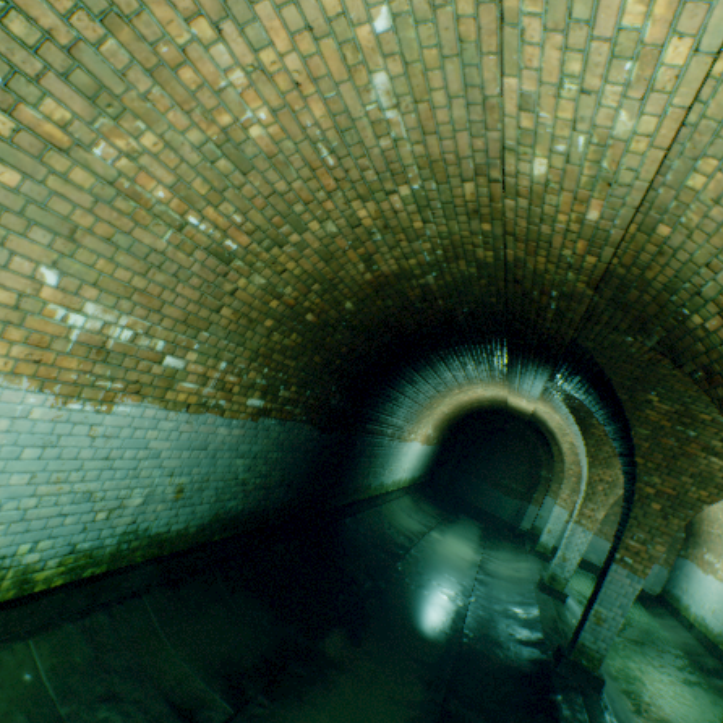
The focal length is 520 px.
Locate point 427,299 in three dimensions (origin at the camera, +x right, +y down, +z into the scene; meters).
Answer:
(0.79, -0.76, 6.60)

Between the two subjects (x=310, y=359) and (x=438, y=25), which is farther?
(x=310, y=359)

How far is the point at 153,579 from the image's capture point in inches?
193

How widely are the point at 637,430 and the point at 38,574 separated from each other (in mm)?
7468

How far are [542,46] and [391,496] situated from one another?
566 inches

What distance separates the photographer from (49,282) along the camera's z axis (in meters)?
2.79

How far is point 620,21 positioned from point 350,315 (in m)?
4.27

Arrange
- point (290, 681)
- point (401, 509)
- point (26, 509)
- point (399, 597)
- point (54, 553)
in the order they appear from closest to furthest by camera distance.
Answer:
point (26, 509) → point (54, 553) → point (290, 681) → point (399, 597) → point (401, 509)

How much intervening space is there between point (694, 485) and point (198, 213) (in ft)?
24.9

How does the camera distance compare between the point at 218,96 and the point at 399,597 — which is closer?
the point at 218,96

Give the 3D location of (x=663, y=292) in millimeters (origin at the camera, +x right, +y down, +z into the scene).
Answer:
(2280, -509, 4178)

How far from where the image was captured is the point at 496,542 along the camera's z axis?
61.6 ft

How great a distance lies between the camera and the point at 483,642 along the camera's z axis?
8.51 metres

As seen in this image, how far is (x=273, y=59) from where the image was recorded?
102 inches

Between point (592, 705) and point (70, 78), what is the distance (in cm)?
885

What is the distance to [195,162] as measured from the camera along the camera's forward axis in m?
2.98

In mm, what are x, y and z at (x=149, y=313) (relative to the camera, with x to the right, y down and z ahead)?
(-1504, -330, 3577)

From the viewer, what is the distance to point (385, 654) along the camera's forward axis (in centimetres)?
684

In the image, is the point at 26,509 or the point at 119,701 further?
the point at 119,701

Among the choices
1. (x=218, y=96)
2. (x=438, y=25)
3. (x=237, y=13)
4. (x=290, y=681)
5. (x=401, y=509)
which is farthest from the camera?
(x=401, y=509)

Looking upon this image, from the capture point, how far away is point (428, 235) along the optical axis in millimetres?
4818

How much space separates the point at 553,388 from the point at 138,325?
32.1ft

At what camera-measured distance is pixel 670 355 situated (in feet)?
16.2
